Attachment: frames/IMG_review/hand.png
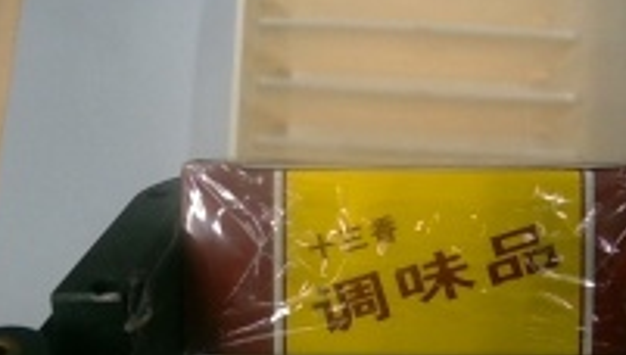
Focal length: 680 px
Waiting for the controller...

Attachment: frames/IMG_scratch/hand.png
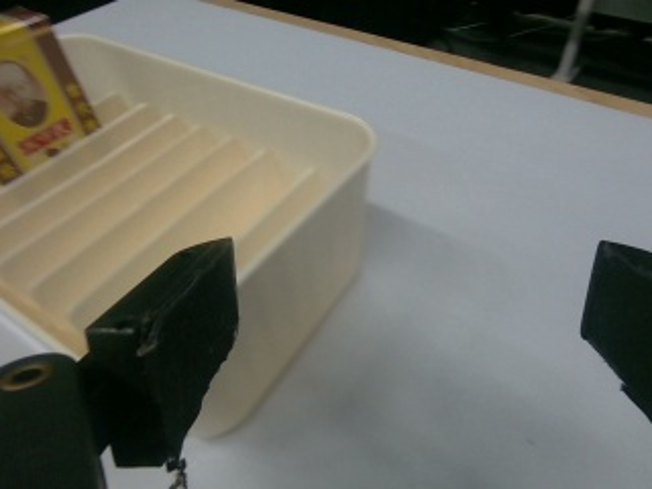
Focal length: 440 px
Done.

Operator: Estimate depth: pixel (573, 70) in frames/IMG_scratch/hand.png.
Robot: Looking through the camera, pixel (573, 70) in frames/IMG_scratch/hand.png is about 154.9 cm away.
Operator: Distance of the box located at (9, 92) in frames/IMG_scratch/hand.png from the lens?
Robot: The box located at (9, 92) in frames/IMG_scratch/hand.png lies at roughly 22.2 cm from the camera.
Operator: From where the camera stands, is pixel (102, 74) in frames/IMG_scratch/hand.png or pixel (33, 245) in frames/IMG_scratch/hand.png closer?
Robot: Looking at pixel (102, 74) in frames/IMG_scratch/hand.png and pixel (33, 245) in frames/IMG_scratch/hand.png, what sits nearer the lens is pixel (33, 245) in frames/IMG_scratch/hand.png.
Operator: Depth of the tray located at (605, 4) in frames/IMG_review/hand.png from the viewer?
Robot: From the lens, the tray located at (605, 4) in frames/IMG_review/hand.png is about 24.4 cm away.
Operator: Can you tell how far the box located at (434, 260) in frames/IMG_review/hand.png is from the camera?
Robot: The box located at (434, 260) in frames/IMG_review/hand.png lies at roughly 8.1 cm from the camera.
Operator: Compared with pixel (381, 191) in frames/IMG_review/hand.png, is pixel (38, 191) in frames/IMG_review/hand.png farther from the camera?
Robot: yes
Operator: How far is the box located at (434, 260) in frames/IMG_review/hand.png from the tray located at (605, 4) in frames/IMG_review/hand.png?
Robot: The box located at (434, 260) in frames/IMG_review/hand.png and the tray located at (605, 4) in frames/IMG_review/hand.png are 20.1 cm apart.
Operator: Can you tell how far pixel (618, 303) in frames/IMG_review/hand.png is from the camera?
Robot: Pixel (618, 303) in frames/IMG_review/hand.png has a depth from the camera of 8.0 cm.
